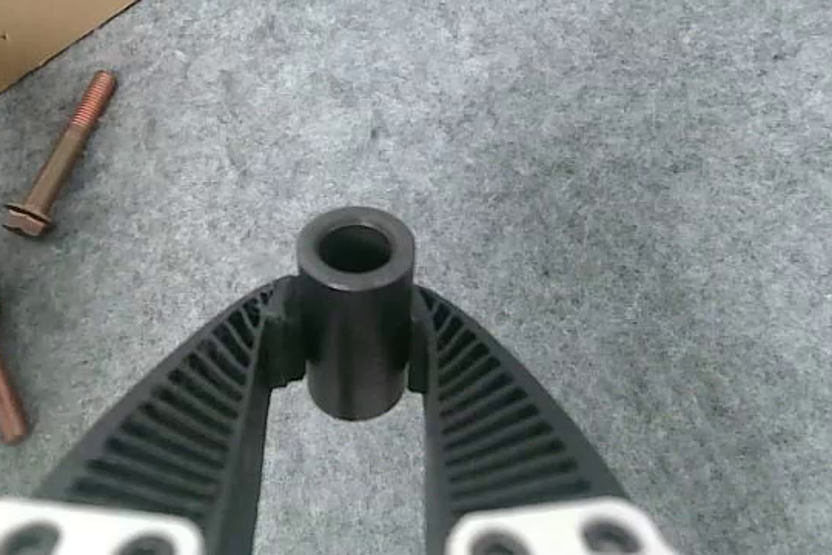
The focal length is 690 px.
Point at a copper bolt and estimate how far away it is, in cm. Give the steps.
Pixel: (26, 218)
Endpoints: (22, 233), (92, 76)
Apparent size = sqrt((92 - 22)^2 + (233 - 76)^2) = 172 px
Real size ≈ 7.1 cm
Depth = focal length * real size / apparent size = 690 * 7.1 / 172 = 28.5 cm
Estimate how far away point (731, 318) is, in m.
0.220
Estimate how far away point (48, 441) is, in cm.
24.8
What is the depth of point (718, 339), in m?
0.219
